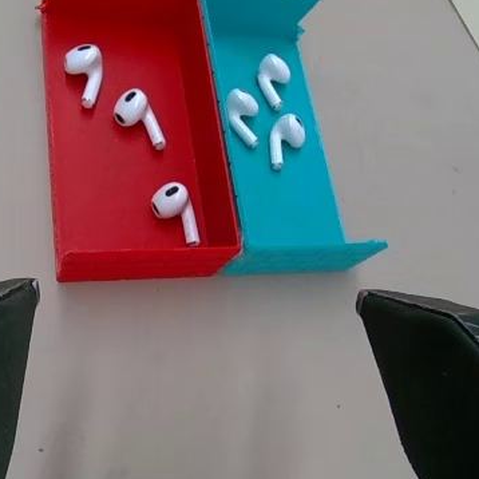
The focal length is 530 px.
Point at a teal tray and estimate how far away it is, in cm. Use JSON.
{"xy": [291, 226], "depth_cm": 26.4}
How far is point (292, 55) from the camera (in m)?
0.305
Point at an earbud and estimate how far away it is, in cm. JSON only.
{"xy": [169, 202], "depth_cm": 23.9}
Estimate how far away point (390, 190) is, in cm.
29.1
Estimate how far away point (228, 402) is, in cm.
22.3
